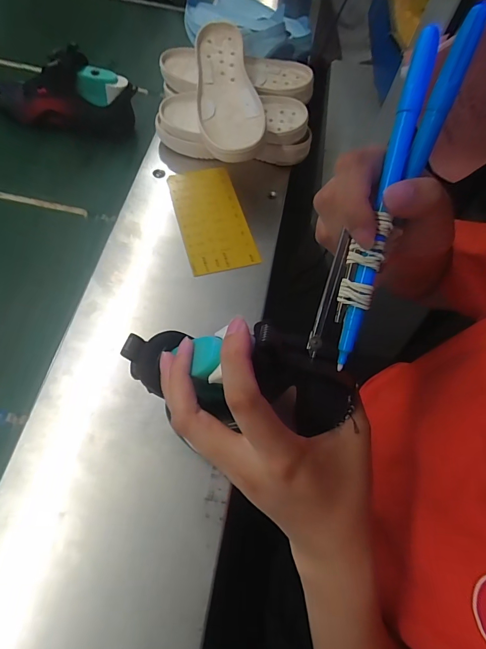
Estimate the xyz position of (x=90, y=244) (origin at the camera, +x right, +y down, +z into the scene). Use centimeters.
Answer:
(-23.2, -12.2, 55.8)

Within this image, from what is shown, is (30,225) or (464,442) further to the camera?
(30,225)

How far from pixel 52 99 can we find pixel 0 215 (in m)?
0.205

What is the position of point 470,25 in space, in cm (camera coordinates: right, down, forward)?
(9.7, -12.7, 15.6)

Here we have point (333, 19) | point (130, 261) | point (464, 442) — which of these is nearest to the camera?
point (464, 442)

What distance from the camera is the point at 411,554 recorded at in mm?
273

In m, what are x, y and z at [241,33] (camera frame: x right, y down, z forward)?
(-0.002, -0.464, 0.586)

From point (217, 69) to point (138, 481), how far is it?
58.6 centimetres

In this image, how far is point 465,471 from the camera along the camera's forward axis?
26.7 centimetres

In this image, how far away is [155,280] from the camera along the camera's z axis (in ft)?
1.622

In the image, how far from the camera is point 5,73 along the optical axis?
664 mm

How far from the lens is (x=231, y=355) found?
175 mm

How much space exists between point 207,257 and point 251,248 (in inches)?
2.52

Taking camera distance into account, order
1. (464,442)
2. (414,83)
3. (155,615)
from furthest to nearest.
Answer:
(155,615) > (464,442) > (414,83)

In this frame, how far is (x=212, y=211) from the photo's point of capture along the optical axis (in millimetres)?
547

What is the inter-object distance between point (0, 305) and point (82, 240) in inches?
5.79

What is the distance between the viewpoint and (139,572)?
1.163 feet

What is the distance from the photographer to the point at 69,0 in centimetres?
84.5

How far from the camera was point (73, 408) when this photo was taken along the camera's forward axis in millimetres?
413

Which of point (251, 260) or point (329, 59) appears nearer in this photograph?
point (251, 260)

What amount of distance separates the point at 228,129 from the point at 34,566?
1.879ft

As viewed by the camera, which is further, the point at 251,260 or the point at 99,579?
the point at 251,260

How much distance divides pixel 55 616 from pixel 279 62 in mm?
775
